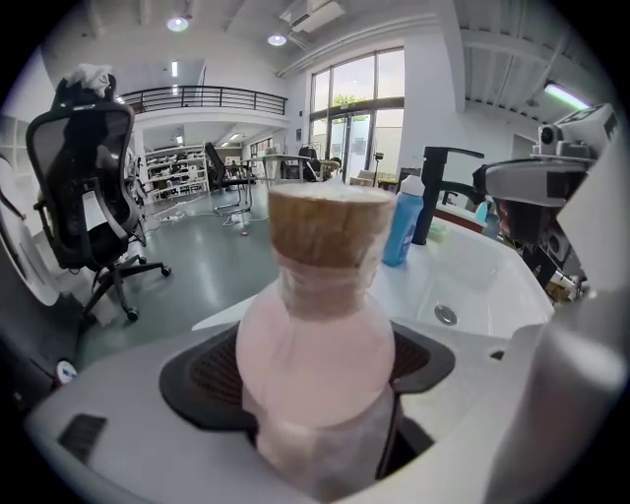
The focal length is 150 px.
[request] Estimate the real-world distance between the surface at (400, 158) and the surface at (242, 270). Measure in meters. Return JSON.
[reply] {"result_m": 4.02}
[request] Say the depth of the surface at (214, 270). Measure in meters. Return JSON.
[reply] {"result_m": 0.88}
[request] From where this photo was taken, how far away is the surface at (324, 136)? Measure in meters. Return JSON.
[reply] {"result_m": 4.48}
[request] What's the z-distance of the surface at (242, 270) from the camera? Measure in meters. Return JSON.
[reply] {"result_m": 0.91}
[request] What distance is there between the surface at (214, 270) and the surface at (349, 122)? Measure in meters. Return JSON.
[reply] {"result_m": 5.26}
[request] In terms of distance from the camera, by what margin does the surface at (282, 152) exceed the surface at (391, 284)? Measure in meters. Return JSON.
[reply] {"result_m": 5.32}
